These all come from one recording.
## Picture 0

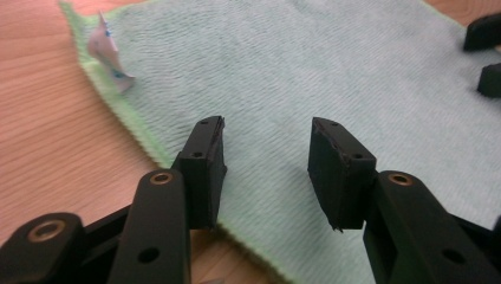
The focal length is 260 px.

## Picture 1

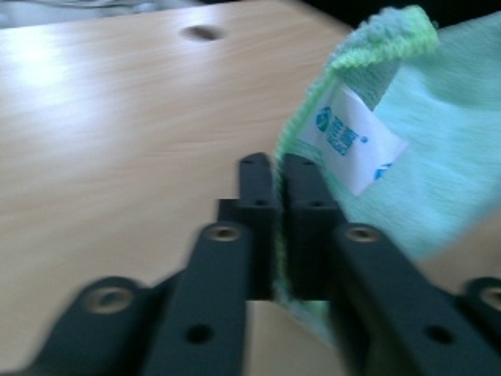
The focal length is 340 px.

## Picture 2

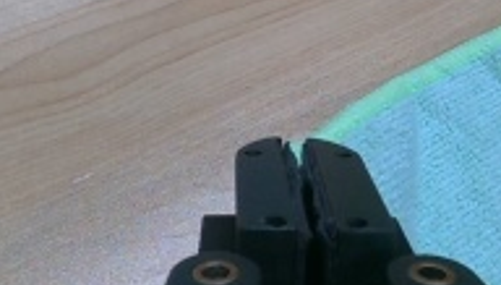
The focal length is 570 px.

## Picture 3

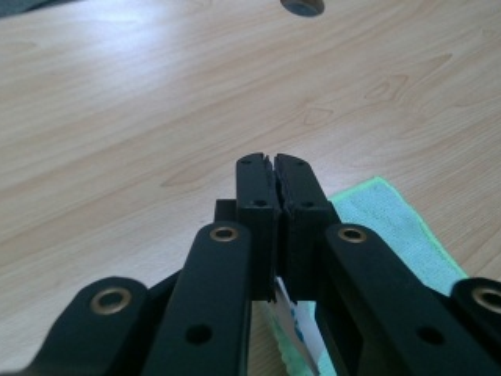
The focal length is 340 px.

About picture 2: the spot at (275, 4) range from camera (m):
0.19
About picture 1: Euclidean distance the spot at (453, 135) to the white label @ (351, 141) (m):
0.09
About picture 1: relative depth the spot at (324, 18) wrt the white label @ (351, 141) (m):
0.42
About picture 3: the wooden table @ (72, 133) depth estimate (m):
0.24
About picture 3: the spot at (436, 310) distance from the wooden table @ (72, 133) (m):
0.25
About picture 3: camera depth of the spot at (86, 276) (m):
0.20
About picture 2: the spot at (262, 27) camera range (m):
0.18
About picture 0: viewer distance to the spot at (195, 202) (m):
0.08
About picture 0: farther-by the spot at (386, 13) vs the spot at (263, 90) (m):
0.07
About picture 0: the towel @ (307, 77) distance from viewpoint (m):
0.14
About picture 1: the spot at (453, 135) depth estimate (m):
0.19
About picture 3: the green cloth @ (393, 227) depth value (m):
0.24
